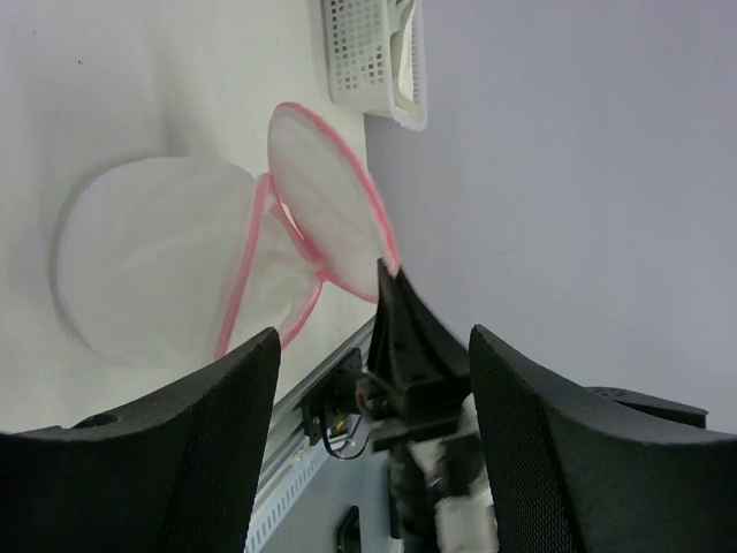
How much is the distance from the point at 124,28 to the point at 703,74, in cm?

~80.2 centimetres

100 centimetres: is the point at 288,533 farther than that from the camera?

no

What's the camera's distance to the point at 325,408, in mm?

~637 millimetres

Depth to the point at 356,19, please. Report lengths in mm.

~617 millimetres

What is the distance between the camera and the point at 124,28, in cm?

~33.7 centimetres

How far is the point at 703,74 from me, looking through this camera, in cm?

~69.9 centimetres

